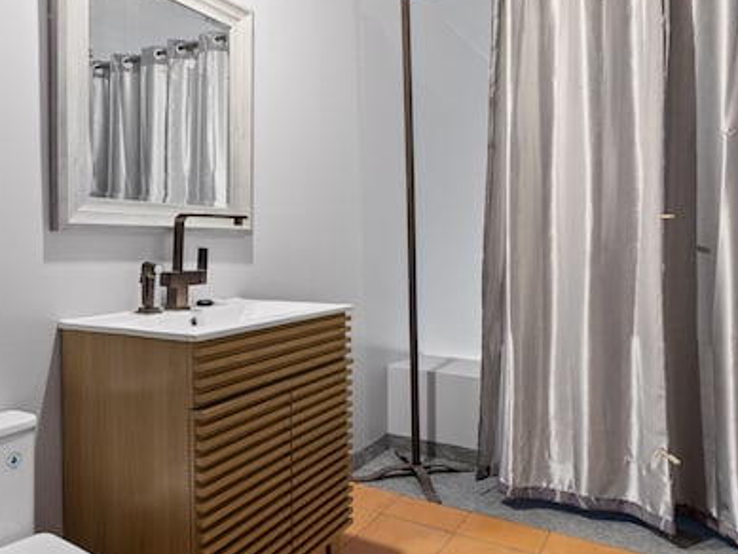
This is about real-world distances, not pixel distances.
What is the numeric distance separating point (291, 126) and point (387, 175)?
2.67ft

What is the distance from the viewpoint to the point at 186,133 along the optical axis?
6.06 ft

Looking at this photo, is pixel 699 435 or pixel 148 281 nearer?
pixel 148 281

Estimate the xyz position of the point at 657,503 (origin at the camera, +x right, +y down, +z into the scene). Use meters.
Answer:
(1.04, 0.81, 2.04)

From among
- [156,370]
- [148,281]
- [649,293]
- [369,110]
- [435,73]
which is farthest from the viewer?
[435,73]

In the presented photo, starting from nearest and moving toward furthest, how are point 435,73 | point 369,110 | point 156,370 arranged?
point 156,370
point 369,110
point 435,73

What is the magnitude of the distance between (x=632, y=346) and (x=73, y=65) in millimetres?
2026

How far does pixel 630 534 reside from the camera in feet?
6.88

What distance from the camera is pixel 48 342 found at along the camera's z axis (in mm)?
1486

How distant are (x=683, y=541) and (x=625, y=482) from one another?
255 millimetres

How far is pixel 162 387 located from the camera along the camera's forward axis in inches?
52.1

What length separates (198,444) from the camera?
1.29 meters

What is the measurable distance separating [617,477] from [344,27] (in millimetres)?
2244

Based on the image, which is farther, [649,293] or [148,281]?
[649,293]

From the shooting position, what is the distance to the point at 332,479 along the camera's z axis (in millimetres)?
1770

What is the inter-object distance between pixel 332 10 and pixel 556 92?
1073 millimetres

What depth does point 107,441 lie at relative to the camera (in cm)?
144

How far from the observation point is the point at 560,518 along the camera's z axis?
223 cm

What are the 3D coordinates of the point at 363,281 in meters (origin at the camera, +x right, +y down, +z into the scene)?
(-0.02, 0.02, 2.78)

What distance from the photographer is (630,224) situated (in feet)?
6.94

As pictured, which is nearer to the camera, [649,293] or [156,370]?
[156,370]

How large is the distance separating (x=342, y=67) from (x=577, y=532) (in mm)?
2156

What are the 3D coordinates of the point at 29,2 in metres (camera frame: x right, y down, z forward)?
(-0.83, -0.67, 1.40)
